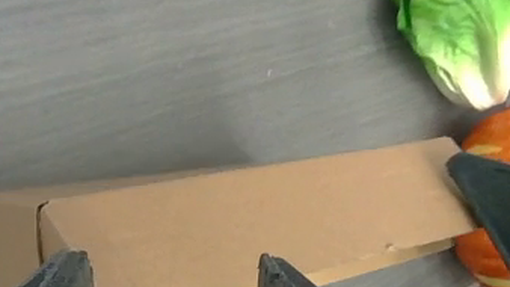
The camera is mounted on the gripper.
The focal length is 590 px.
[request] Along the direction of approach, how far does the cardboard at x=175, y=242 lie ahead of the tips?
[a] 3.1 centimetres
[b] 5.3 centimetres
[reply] [b]
